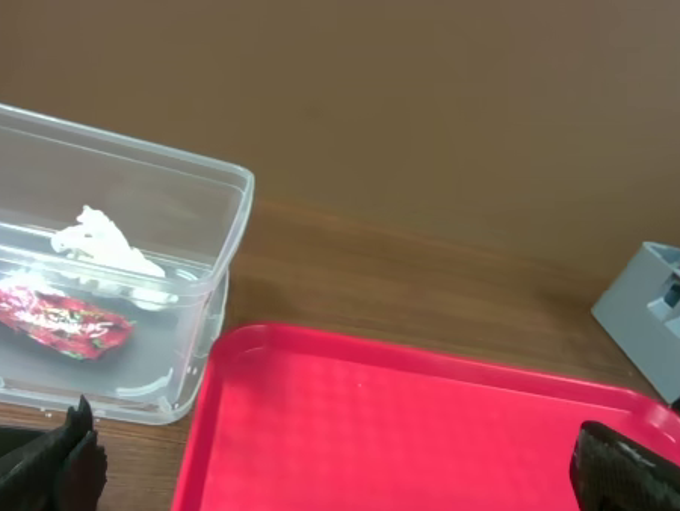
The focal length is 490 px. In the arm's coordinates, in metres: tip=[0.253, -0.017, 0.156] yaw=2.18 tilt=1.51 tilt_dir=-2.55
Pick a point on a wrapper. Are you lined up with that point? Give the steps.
Wrapper: pixel (37, 312)
Going straight down, the gripper lands: below the picture
Gap right in the picture ~ -0.139 m
Gap up in the picture ~ 0.162 m
Picture right, in the arm's axes = (cos(yaw), sin(yaw)) = (cos(2.18), sin(2.18)) = (-0.572, 0.820)
Picture up, in the arm's axes = (-sin(yaw), cos(yaw)) = (-0.820, -0.572)
Move = gap right * picture right + gap up * picture up = -0.139 * (-0.572, 0.820) + 0.162 * (-0.820, -0.572) = (-0.053, -0.207) m
Goal = tip + move = (0.253, -0.017) + (-0.053, -0.207) = (0.200, -0.224) m
Distance to move = sqrt((-0.053)**2 + (-0.207)**2) = 0.214 m
Lined up (within 0.02 m)? 0.214 >= 0.02, so no
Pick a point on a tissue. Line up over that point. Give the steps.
Tissue: pixel (103, 244)
Going straight down, the gripper lands: below the picture
Gap right in the picture ~ -0.140 m
Gap up in the picture ~ 0.254 m
Picture right, in the arm's axes = (cos(yaw), sin(yaw)) = (cos(2.18), sin(2.18)) = (-0.572, 0.820)
Picture up, in the arm's axes = (-sin(yaw), cos(yaw)) = (-0.820, -0.572)
Move = gap right * picture right + gap up * picture up = -0.140 * (-0.572, 0.820) + 0.254 * (-0.820, -0.572) = (-0.128, -0.260) m
Goal = tip + move = (0.253, -0.017) + (-0.128, -0.260) = (0.125, -0.277) m
Distance to move = sqrt((-0.128)**2 + (-0.260)**2) = 0.290 m
Already lined up (within 0.02 m)? 0.290 >= 0.02, so no
